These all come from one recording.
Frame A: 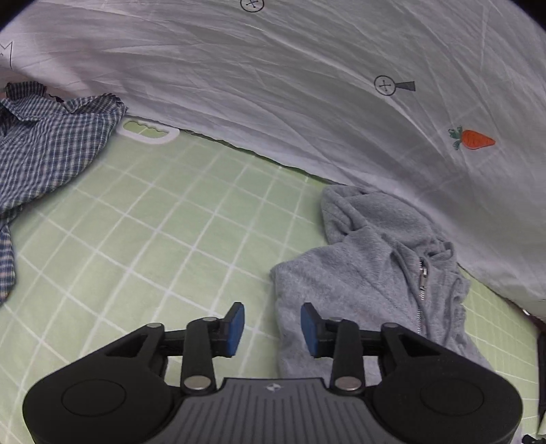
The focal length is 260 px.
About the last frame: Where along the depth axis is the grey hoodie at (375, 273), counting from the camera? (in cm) Approximately 24 centimetres.
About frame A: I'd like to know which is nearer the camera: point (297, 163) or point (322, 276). Point (322, 276).
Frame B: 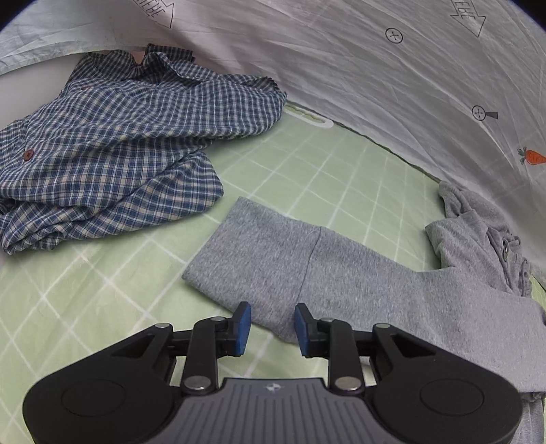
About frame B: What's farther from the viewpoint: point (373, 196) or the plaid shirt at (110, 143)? Point (373, 196).
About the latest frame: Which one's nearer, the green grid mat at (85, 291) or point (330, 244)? The green grid mat at (85, 291).
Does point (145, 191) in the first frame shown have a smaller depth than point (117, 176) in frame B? No.
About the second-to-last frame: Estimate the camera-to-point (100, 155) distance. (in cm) Approximately 24 centimetres.
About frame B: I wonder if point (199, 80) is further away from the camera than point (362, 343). Yes.
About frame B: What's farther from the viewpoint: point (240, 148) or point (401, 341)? Point (240, 148).
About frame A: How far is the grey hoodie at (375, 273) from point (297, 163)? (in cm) Approximately 18 centimetres.
